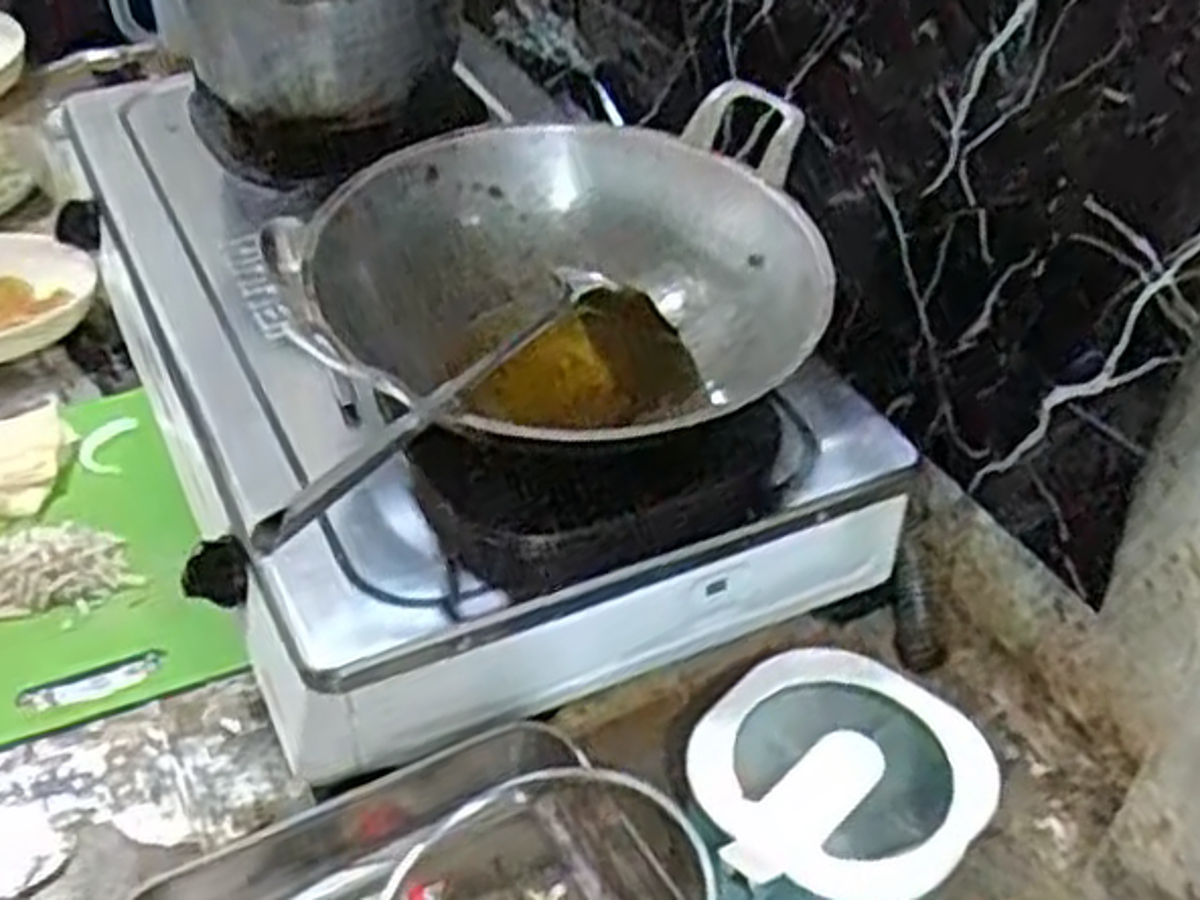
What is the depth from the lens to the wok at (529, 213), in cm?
78.0
